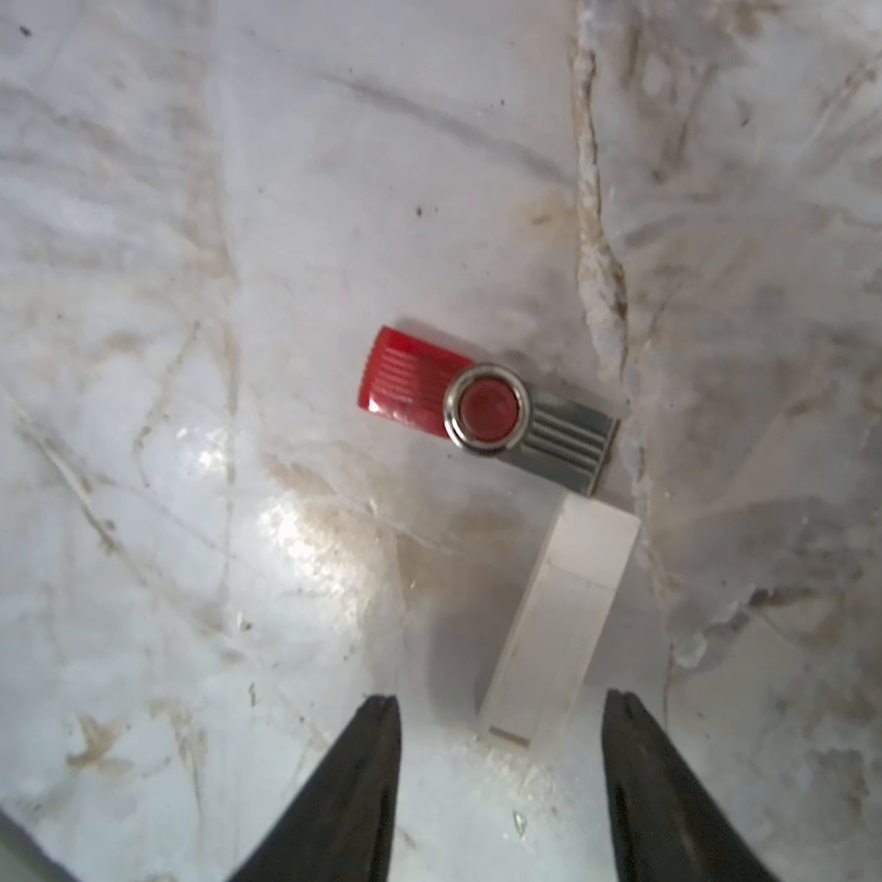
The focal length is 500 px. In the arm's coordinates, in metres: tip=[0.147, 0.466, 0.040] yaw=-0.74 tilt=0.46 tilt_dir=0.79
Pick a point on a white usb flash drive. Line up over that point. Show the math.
White usb flash drive: pixel (561, 617)
Where the gripper would land: (507, 688)
Offset right in the image ≈ 0.011 m
Offset up in the image ≈ 0.014 m
Image right, in the arm's axes = (cos(yaw), sin(yaw)) = (cos(-0.74), sin(-0.74)) = (0.738, -0.674)
Image up, in the arm's axes = (-sin(yaw), cos(yaw)) = (0.674, 0.738)
Move = offset right * image right + offset up * image up = 0.011 * (0.738, -0.674) + 0.014 * (0.674, 0.738) = (0.018, 0.003) m
New position = tip + move = (0.147, 0.466) + (0.018, 0.003) = (0.165, 0.469) m
Distance to move = sqrt(0.018^2 + 0.003^2) = 0.018 m
Lined up before the move (within 0.02 m)? 0.018 < 0.02, so yes
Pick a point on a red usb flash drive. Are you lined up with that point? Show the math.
Red usb flash drive: pixel (485, 400)
Where the gripper would land: (507, 688)
Offset right in the image ≈ -0.005 m
Offset up in the image ≈ 0.058 m
Image right, in the arm's axes = (cos(yaw), sin(yaw)) = (cos(-0.74), sin(-0.74)) = (0.738, -0.674)
Image up, in the arm's axes = (-sin(yaw), cos(yaw)) = (0.674, 0.738)
Move = offset right * image right + offset up * image up = -0.005 * (0.738, -0.674) + 0.058 * (0.674, 0.738) = (0.035, 0.046) m
New position = tip + move = (0.147, 0.466) + (0.035, 0.046) = (0.182, 0.512) m
Distance to move = sqrt(0.035^2 + 0.046^2) = 0.058 m
Lined up (within 0.02 m)? 0.058 >= 0.02, so no
